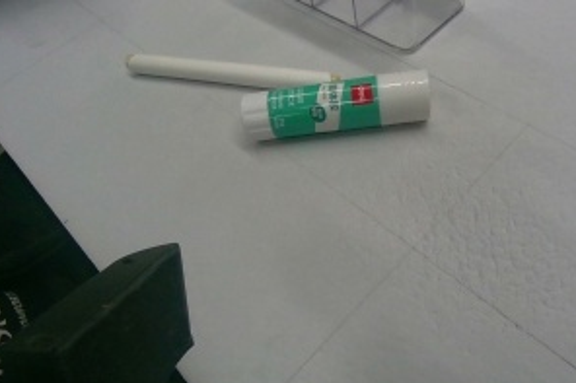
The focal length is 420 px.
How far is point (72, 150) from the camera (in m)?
0.253
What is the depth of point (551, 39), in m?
0.243
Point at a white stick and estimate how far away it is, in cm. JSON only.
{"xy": [201, 70], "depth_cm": 26.0}
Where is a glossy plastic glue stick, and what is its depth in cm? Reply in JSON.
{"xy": [384, 100], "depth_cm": 20.9}
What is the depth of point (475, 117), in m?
0.223
